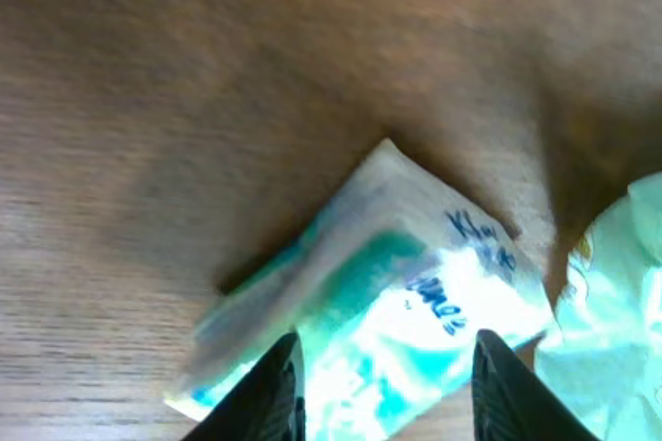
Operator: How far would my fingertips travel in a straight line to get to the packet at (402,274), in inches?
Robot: 0.7 in
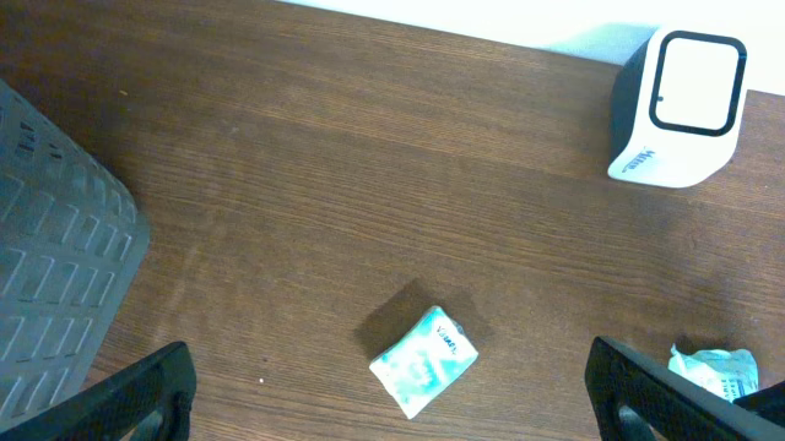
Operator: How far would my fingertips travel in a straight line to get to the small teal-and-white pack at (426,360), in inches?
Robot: 9.3 in
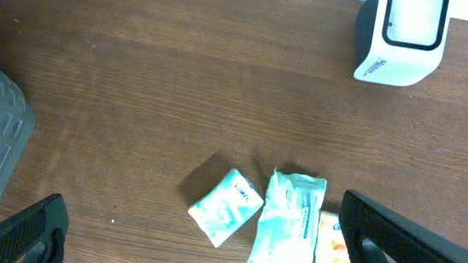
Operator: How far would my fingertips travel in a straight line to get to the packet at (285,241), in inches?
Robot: 9.8 in
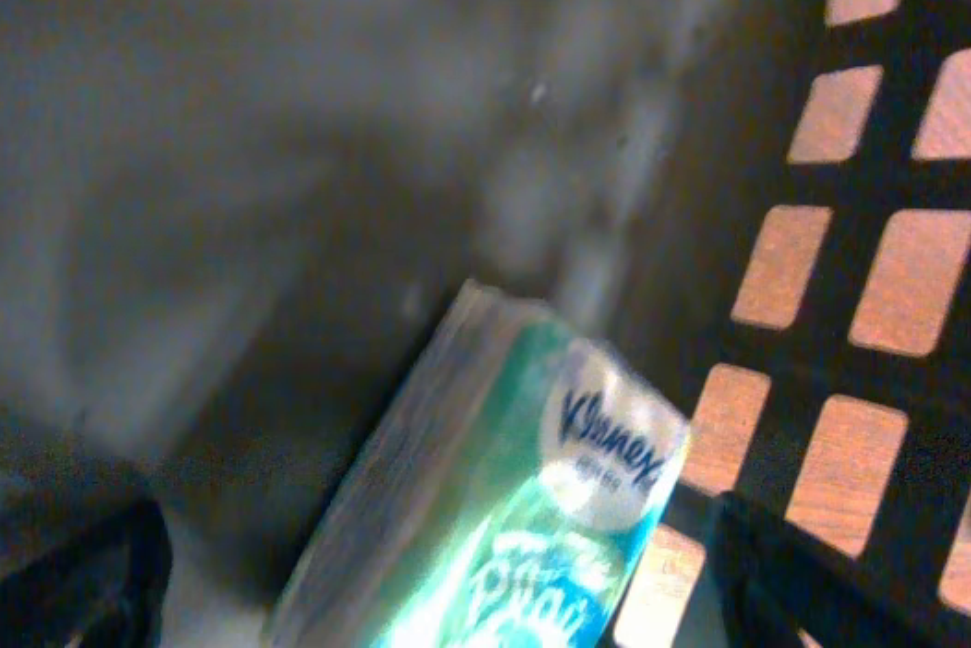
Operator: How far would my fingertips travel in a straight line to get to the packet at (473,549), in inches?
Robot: 0.3 in
